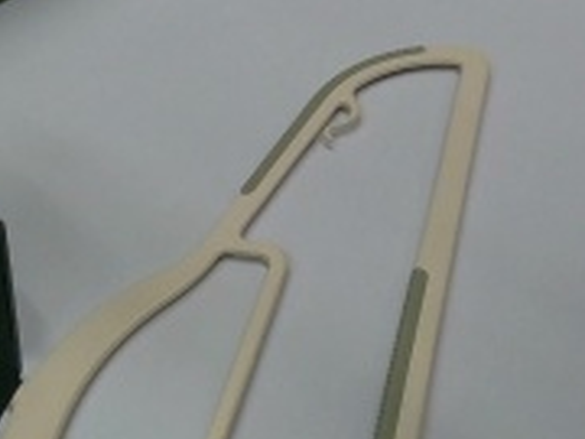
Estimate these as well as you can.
the spot at (290, 235) camera depth: 0.266 metres.
the spot at (63, 196) camera depth: 0.295 metres.
the spot at (63, 157) camera depth: 0.314 metres.
the spot at (466, 1) camera depth: 0.364 metres.
the spot at (469, 417) camera depth: 0.208 metres.
the spot at (219, 352) camera depth: 0.232 metres.
the spot at (320, 89) depth: 0.327 metres.
